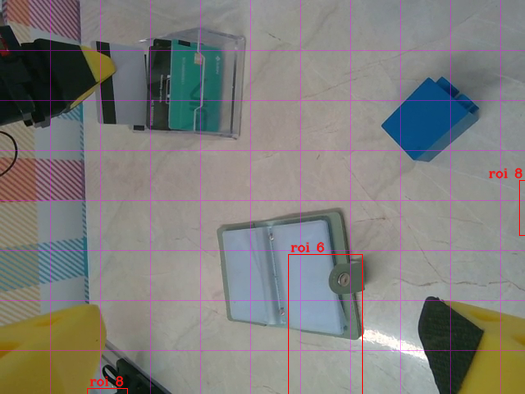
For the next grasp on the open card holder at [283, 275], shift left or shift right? right
